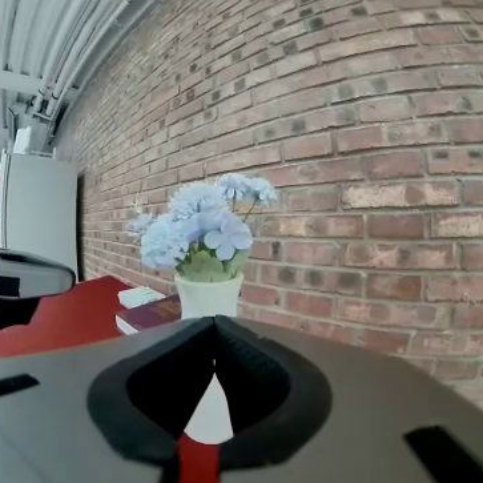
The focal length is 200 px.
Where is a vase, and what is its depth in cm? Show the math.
Location: (202, 300)
Edge pixels: (180, 296), (239, 295)
Size in pixels = sqrt((239 - 180)^2 + (296 - 295)^2) = 59 px
Real size ≈ 6.3 cm
Distance = focal length * real size / size in pixels = 200 * 6.3 / 59 = 21.4 cm
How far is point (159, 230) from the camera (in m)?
0.175
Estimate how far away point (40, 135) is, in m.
2.455
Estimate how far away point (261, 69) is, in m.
0.470
